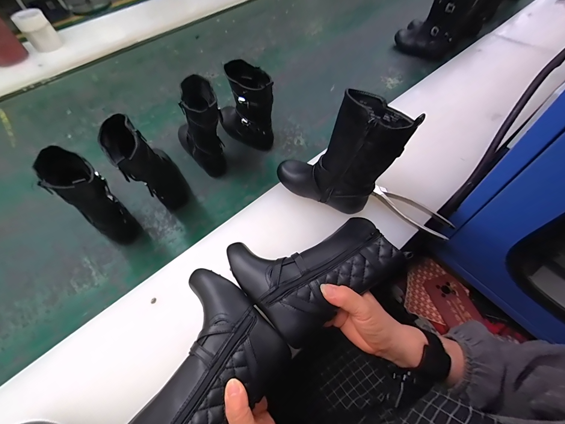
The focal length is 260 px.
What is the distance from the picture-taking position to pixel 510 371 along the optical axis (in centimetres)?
30.8

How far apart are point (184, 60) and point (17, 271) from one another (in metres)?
0.76

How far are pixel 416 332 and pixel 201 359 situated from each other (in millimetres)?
263

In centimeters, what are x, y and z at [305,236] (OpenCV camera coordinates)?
(4.2, 4.6, 47.8)

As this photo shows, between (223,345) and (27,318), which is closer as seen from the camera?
(223,345)

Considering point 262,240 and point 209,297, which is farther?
point 262,240

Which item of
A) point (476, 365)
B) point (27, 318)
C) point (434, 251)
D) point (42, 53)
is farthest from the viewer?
point (42, 53)

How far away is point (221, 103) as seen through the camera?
2.502ft

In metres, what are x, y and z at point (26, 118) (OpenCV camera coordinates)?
(-0.741, -0.271, 0.756)

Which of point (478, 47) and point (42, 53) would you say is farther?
point (42, 53)

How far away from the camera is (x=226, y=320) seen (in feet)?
1.03

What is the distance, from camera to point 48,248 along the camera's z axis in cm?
52.9

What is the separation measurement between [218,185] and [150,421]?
1.365 ft

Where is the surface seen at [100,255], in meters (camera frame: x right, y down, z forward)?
(-0.351, 0.084, 0.503)

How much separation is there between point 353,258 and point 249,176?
1.076 feet

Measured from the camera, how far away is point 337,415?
0.43m

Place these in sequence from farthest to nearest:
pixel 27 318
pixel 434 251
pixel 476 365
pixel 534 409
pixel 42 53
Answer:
1. pixel 42 53
2. pixel 434 251
3. pixel 27 318
4. pixel 476 365
5. pixel 534 409

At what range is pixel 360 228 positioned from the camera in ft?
1.23

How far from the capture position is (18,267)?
510mm

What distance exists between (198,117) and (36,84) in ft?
2.60

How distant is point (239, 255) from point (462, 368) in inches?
12.30

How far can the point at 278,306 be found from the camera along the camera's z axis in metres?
0.33

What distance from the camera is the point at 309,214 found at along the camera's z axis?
1.570 ft
